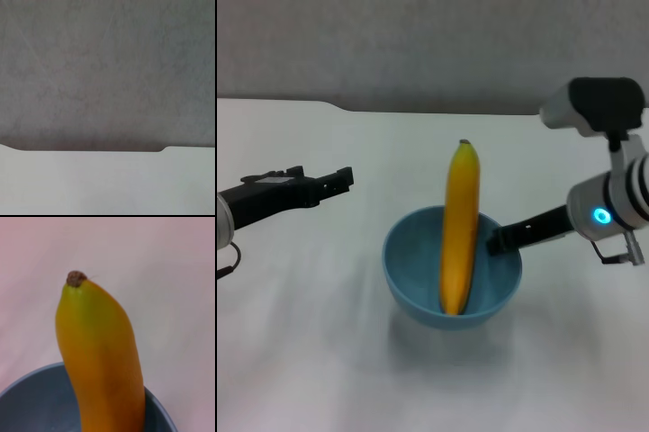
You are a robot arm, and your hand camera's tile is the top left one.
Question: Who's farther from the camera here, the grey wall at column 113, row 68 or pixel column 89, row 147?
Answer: pixel column 89, row 147

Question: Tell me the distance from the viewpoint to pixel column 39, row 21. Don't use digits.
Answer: thirty-eight centimetres

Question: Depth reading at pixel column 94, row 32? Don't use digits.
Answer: forty-one centimetres

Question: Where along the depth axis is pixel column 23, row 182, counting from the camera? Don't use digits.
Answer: forty centimetres

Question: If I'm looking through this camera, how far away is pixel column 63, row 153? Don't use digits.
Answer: forty-eight centimetres

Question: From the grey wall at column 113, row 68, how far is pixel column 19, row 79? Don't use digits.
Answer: fifteen centimetres

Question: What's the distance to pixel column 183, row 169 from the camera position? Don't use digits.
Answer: fifty-six centimetres

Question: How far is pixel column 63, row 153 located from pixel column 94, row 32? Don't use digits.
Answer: twenty-one centimetres

